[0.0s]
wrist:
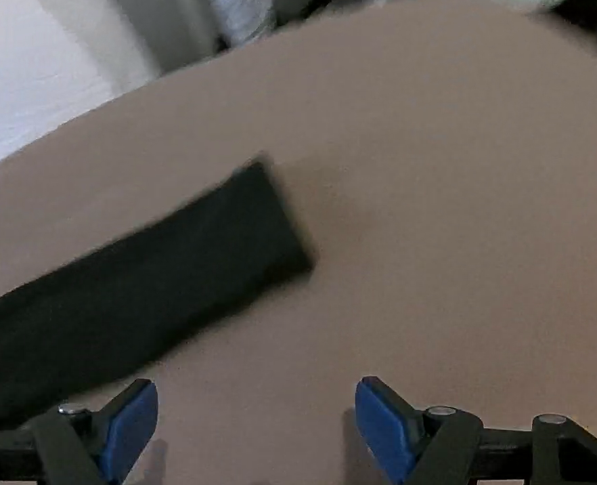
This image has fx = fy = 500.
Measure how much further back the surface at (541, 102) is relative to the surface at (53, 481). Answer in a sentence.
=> The additional distance from the camera to the surface at (541, 102), beyond the surface at (53, 481), is 20.7 centimetres.
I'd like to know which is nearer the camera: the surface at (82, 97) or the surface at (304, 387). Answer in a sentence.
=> Between the surface at (82, 97) and the surface at (304, 387), the one closer to the camera is the surface at (304, 387).
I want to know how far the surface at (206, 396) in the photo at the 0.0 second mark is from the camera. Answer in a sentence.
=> The surface at (206, 396) in the photo at the 0.0 second mark has a depth from the camera of 19.3 centimetres.
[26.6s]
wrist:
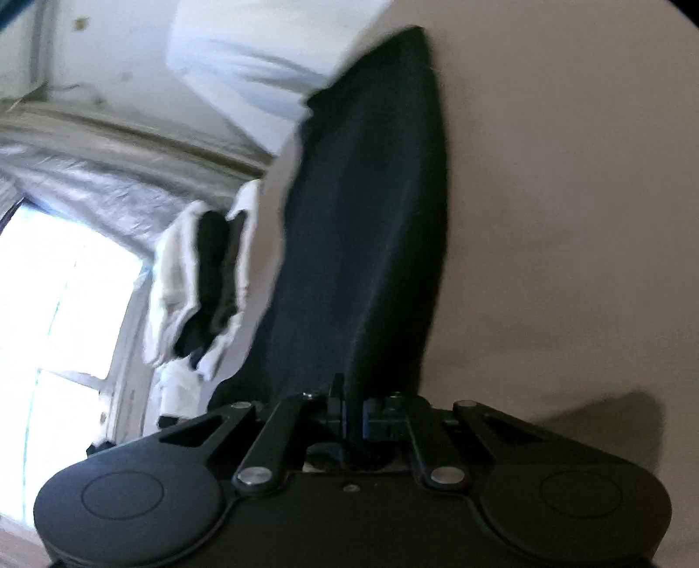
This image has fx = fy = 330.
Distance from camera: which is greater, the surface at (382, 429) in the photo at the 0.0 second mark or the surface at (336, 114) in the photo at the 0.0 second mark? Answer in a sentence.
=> Of the surface at (382, 429) in the photo at the 0.0 second mark and the surface at (336, 114) in the photo at the 0.0 second mark, the camera is farther from the surface at (336, 114) in the photo at the 0.0 second mark.
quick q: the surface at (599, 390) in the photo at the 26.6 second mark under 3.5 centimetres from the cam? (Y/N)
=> N.
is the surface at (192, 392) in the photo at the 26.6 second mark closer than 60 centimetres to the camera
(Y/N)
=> N.
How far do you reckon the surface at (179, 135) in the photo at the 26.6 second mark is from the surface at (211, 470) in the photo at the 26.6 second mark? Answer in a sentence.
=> In the real scene, the surface at (179, 135) in the photo at the 26.6 second mark and the surface at (211, 470) in the photo at the 26.6 second mark are separated by 164.5 centimetres, point to point.
